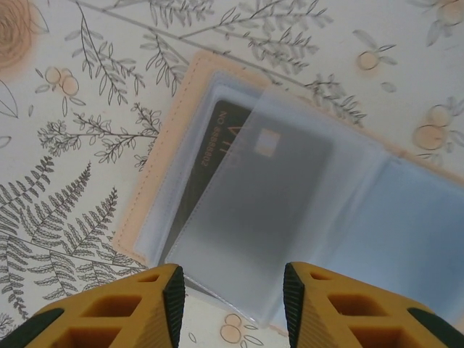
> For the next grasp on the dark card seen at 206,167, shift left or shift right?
left
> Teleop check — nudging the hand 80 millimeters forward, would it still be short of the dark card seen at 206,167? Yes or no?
no
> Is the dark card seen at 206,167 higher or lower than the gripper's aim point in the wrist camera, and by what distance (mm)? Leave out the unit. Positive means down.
-17
